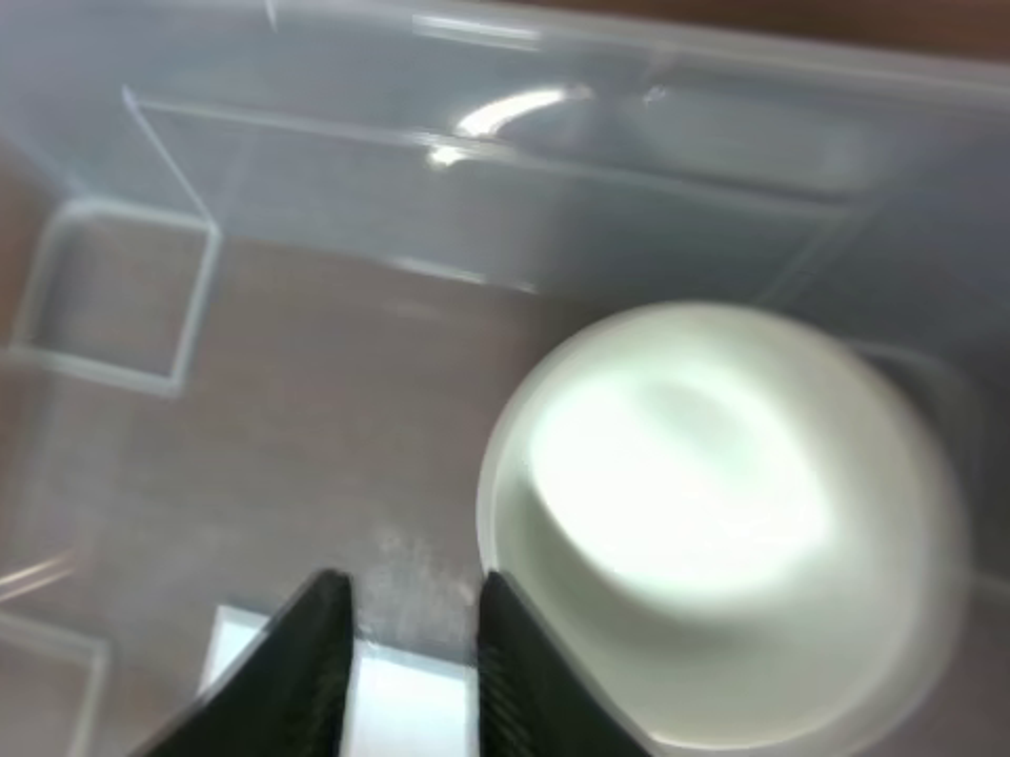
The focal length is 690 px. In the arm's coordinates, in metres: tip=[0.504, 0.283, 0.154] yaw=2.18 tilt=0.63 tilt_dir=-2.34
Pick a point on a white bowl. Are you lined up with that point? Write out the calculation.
White bowl: at (722, 524)
Where the gripper would land if it went straight down: (468, 554)
Gap right in the image ≈ 0.079 m
Gap up in the image ≈ 0.012 m
Image right, in the arm's axes = (cos(yaw), sin(yaw)) = (cos(2.18), sin(2.18)) = (-0.572, 0.820)
Image up, in the arm's axes = (-sin(yaw), cos(yaw)) = (-0.820, -0.572)
Move = gap right × image right + gap up × image up = 0.079 × (-0.572, 0.820) + 0.012 × (-0.820, -0.572) = (-0.055, 0.058) m
Goal = tip + move = (0.504, 0.283) + (-0.055, 0.058) = (0.449, 0.341) m
Distance to move = √((-0.055)² + 0.058²) = 0.080 m
Lined up (within 0.02 m)? 0.080 ≥ 0.02, so no
